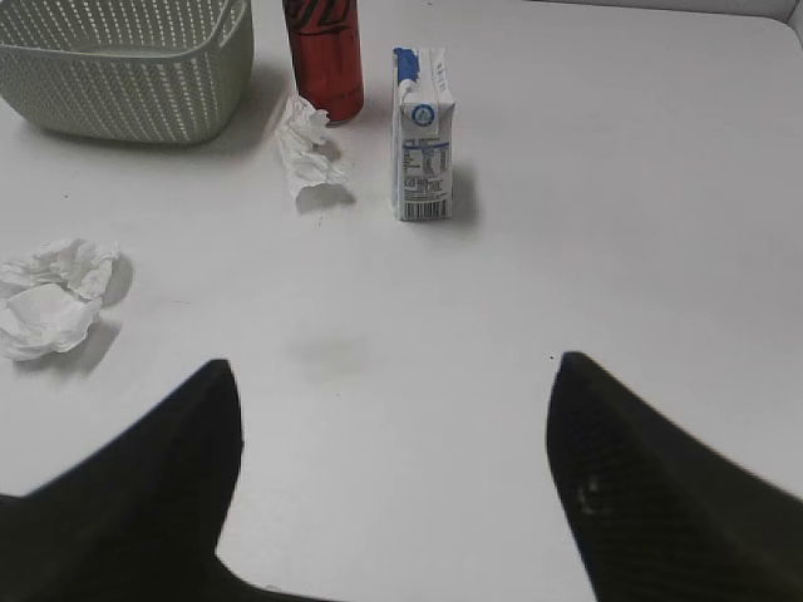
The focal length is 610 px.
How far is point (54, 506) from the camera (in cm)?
7.3
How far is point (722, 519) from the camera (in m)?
0.07
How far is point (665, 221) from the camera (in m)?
0.46
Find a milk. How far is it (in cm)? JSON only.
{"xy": [422, 137], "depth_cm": 39.6}
